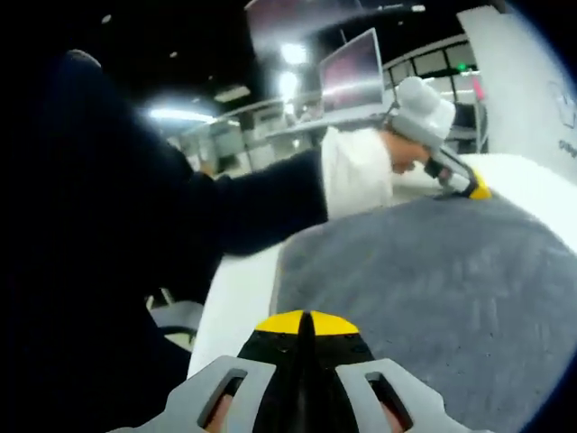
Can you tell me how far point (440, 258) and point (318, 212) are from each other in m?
0.14

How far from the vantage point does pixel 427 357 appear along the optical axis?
70 millimetres

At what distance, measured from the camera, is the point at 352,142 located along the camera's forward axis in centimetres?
20.0

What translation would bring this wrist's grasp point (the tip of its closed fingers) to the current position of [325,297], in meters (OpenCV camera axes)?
(0.008, -0.001, 0.007)

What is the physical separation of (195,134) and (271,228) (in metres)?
5.21

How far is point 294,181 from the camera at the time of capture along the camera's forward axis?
0.22 m

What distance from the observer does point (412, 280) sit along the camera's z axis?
124mm

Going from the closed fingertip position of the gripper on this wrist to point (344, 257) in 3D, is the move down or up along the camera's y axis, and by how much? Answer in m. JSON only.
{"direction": "up", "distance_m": 0.026}

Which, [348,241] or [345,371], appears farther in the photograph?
[348,241]

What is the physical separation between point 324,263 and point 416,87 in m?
0.22

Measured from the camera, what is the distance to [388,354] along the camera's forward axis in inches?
3.23

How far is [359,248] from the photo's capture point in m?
0.17

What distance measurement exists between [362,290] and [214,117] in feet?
17.32

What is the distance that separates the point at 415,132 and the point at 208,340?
288mm

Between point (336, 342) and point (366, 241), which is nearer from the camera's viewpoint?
point (336, 342)

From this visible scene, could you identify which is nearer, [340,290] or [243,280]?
[340,290]

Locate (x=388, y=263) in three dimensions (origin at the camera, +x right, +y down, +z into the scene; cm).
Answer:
(7.5, 3.3, 14.8)

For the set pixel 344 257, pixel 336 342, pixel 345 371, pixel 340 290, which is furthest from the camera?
pixel 344 257

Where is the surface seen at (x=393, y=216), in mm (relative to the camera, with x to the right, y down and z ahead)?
(109, -10, 204)

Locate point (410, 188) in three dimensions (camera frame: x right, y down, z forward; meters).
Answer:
(0.188, -0.062, 0.283)

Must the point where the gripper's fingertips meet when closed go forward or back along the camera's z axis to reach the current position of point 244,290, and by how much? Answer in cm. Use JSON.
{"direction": "forward", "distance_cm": 3.3}

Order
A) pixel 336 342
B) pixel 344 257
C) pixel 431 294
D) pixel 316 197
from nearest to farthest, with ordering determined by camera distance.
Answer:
pixel 336 342, pixel 431 294, pixel 344 257, pixel 316 197

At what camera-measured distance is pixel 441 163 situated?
0.590 feet

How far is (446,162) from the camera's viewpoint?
178 millimetres

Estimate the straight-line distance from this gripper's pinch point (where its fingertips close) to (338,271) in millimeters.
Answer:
38

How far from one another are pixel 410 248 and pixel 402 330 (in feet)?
0.28

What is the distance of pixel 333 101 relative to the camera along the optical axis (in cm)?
54.6
